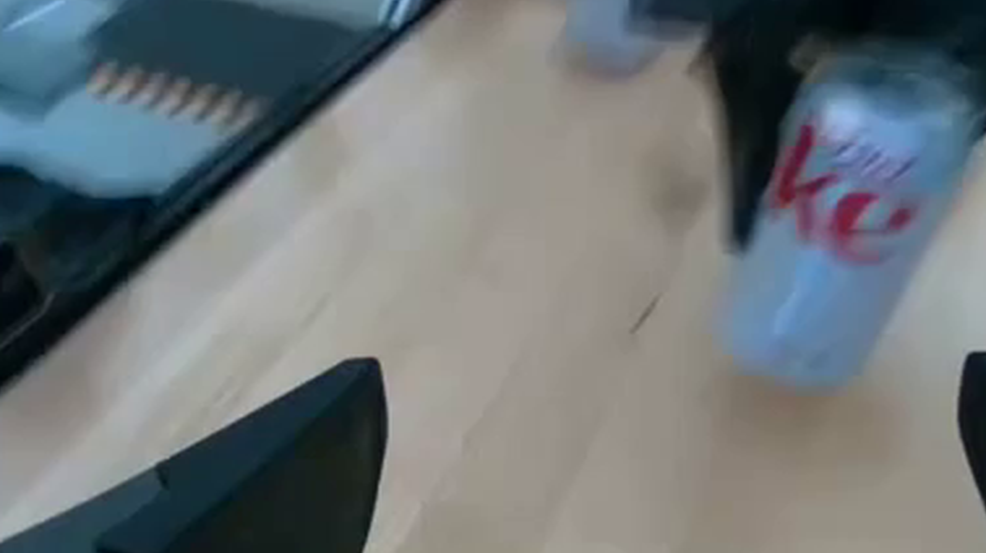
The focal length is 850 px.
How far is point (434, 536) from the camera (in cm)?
31.3
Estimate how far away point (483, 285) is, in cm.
40.7
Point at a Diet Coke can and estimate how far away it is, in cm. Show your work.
Pixel: (885, 118)
Edges: (770, 182), (924, 247)
Apparent size = sqrt((924 - 770)^2 + (247 - 182)^2) = 167 px
Actual size: about 5.9 cm
Distance = focal length * actual size / apparent size = 850 * 5.9 / 167 = 30.0 cm
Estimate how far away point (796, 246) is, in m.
0.309
